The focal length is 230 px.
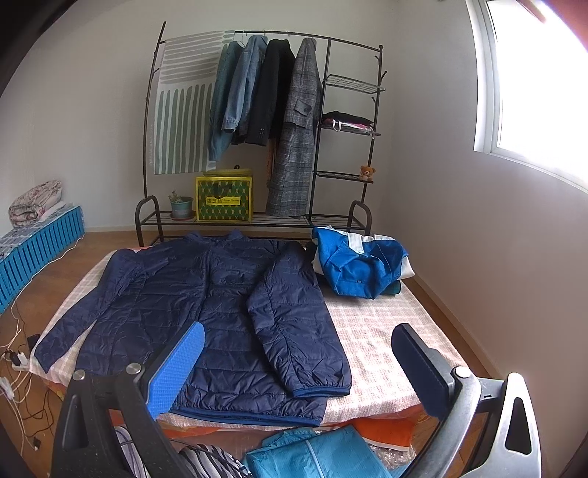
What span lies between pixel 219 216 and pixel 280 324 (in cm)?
95.3

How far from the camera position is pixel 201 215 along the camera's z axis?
1.240 m

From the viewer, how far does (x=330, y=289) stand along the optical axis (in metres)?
0.648

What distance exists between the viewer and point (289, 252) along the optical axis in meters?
0.697

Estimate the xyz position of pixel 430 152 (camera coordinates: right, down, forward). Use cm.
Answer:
(88.5, -67.7, 118.6)

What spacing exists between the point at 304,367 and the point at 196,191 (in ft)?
3.738

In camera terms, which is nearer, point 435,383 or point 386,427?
point 435,383

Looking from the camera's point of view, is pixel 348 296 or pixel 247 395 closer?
pixel 247 395

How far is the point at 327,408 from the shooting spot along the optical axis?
0.318 m

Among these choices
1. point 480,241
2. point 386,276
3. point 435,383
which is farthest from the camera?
point 480,241

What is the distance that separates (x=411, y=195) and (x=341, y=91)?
38.57 inches

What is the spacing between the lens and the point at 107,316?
403 millimetres

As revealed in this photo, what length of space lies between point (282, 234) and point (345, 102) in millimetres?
1192

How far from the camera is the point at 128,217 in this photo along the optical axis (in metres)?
1.612

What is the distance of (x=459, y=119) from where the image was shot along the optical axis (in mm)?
860

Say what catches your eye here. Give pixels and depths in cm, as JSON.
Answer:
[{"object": "clothes rack", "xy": [325, 73], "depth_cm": 100.4}, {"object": "crumpled blue garment", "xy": [358, 267], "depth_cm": 61.9}, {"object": "checked bed", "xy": [382, 331], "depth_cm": 51.0}]

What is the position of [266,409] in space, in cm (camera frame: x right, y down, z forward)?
(-4.5, 23.9, 29.0)

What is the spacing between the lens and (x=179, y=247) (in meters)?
0.709
